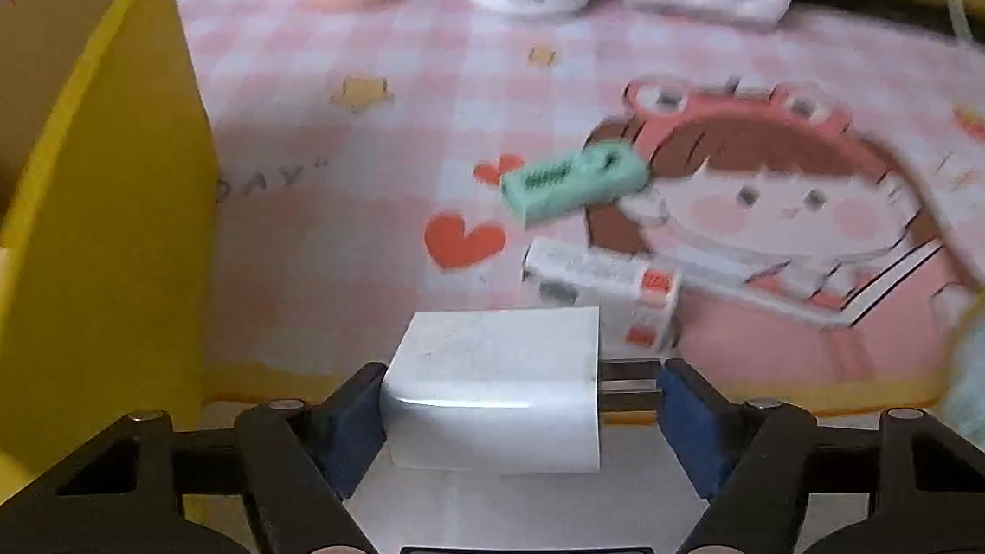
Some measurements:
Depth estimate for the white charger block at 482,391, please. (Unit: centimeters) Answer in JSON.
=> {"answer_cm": 12.7}
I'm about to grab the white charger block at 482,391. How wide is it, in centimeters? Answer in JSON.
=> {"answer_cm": 4.5}
